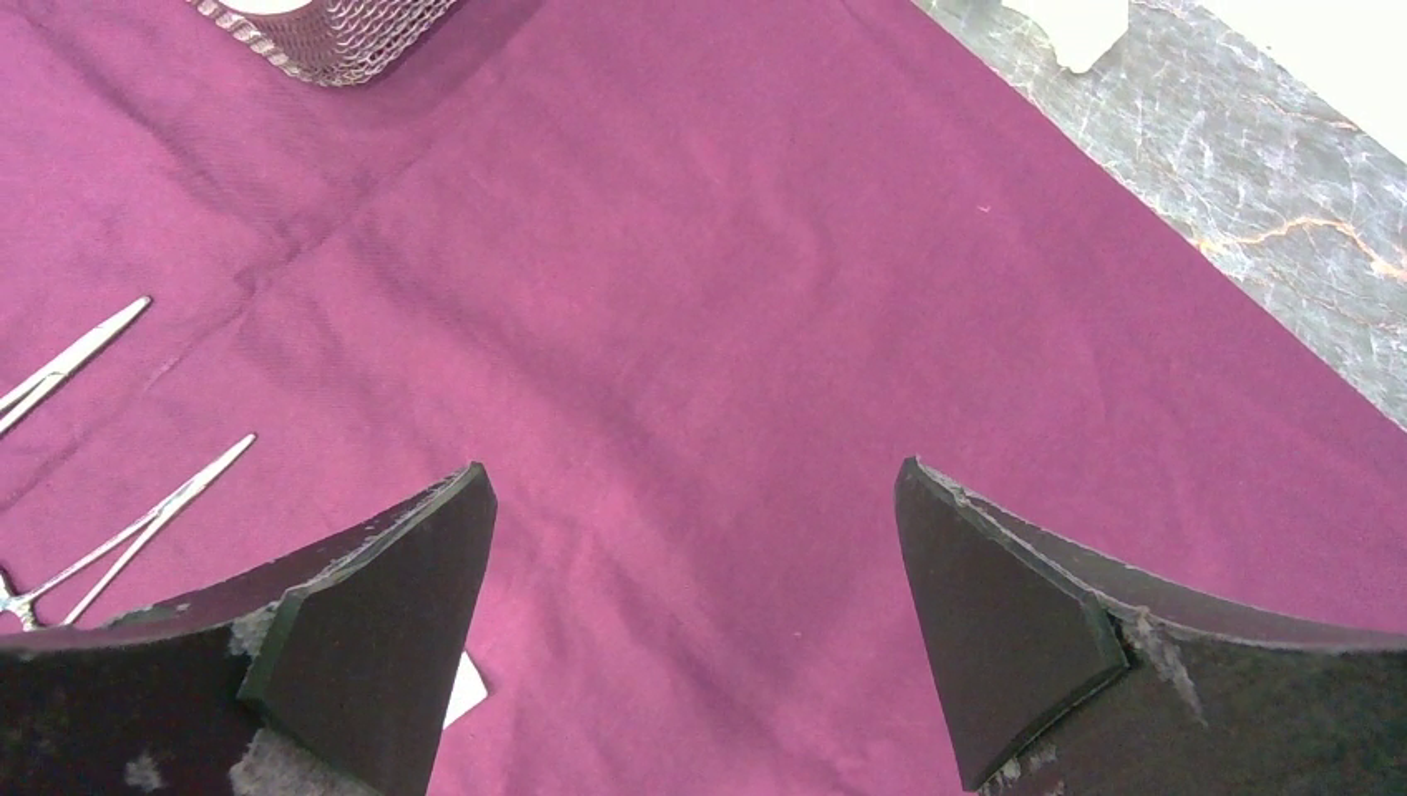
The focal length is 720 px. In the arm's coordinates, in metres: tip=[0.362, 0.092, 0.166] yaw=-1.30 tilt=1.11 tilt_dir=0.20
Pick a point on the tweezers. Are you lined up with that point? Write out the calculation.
Tweezers: pixel (65, 365)
Spot straight below the gripper: (648, 520)
Gap right in the picture: about -0.234 m
Gap up in the picture: about 0.060 m
Picture right, in the arm's axes = (cos(yaw), sin(yaw)) = (cos(-1.30), sin(-1.30)) = (0.267, -0.964)
Picture up, in the arm's axes = (-sin(yaw), cos(yaw)) = (0.964, 0.267)
Move = gap right * picture right + gap up * picture up = -0.234 * (0.267, -0.964) + 0.060 * (0.964, 0.267) = (-0.005, 0.242) m
Goal = tip + move = (0.362, 0.092) + (-0.005, 0.242) = (0.357, 0.334) m
Length of the move = sqrt((-0.005)^2 + 0.242^2) = 0.242 m
Lined up (within 0.02 m)? 0.242 >= 0.02, so no
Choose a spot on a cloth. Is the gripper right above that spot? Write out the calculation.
Cloth: pixel (691, 256)
Spot straight below the gripper: (648, 520)
Gap right in the picture: about 0.017 m
Gap up in the picture: about 0.118 m
Picture right, in the arm's axes = (cos(yaw), sin(yaw)) = (cos(-1.30), sin(-1.30)) = (0.267, -0.964)
Picture up, in the arm's axes = (-sin(yaw), cos(yaw)) = (0.964, 0.267)
Move = gap right * picture right + gap up * picture up = 0.017 * (0.267, -0.964) + 0.118 * (0.964, 0.267) = (0.118, 0.015) m
Goal = tip + move = (0.362, 0.092) + (0.118, 0.015) = (0.480, 0.107) m
Length of the move = sqrt(0.118^2 + 0.015^2) = 0.119 m
Lined up (within 0.02 m)? 0.119 >= 0.02, so no
